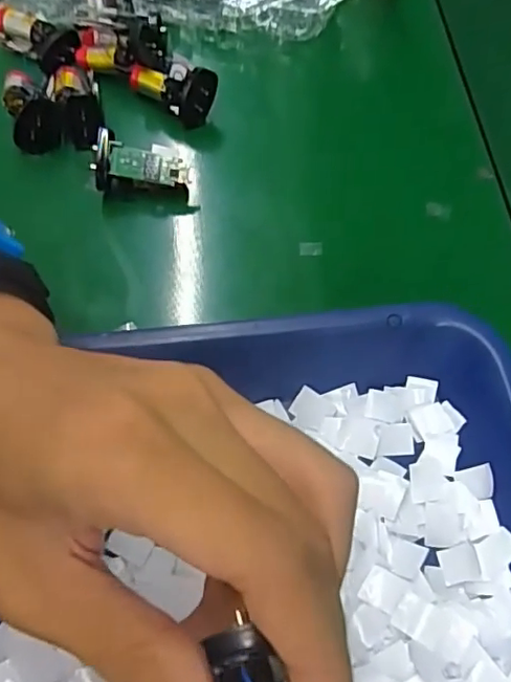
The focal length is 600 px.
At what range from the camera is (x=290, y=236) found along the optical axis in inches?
25.78

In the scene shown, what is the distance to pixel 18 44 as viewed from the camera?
40.4 centimetres

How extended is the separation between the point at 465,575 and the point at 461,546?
12mm

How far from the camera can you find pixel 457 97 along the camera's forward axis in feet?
1.684

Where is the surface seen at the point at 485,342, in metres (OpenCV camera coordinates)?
(0.107, 0.000, 0.265)

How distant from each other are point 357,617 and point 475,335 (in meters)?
0.134

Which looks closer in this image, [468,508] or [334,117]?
[468,508]

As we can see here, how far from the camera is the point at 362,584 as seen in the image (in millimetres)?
237

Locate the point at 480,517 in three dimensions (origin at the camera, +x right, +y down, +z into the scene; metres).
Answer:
(0.099, 0.077, 0.248)

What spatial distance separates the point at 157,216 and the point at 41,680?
249 mm

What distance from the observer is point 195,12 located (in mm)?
421

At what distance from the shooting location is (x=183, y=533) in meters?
0.118

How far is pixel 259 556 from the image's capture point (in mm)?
117

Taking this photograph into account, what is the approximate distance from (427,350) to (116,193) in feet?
0.663

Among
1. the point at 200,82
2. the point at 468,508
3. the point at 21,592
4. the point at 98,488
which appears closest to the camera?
the point at 98,488

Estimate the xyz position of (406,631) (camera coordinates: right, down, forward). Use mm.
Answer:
(59, 112, 220)

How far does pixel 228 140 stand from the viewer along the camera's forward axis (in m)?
0.587

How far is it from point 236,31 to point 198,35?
0.027 metres

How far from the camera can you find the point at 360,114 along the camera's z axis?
1.808 feet

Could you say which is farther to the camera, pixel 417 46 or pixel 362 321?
pixel 417 46

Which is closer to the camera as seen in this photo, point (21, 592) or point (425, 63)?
point (21, 592)

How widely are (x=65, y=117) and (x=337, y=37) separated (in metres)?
0.254

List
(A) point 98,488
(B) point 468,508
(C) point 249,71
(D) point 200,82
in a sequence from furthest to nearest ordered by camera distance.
(C) point 249,71, (D) point 200,82, (B) point 468,508, (A) point 98,488
